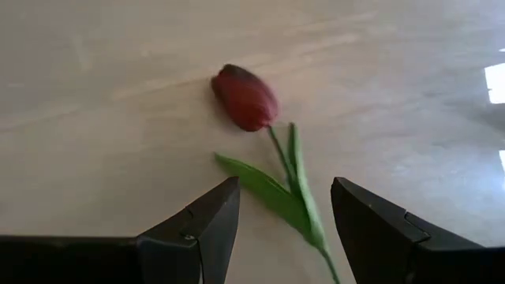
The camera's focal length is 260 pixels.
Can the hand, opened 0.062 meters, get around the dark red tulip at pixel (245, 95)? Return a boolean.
True

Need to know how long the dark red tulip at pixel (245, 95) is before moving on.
Approximately 0.049 meters

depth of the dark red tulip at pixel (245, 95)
Approximately 0.168 meters

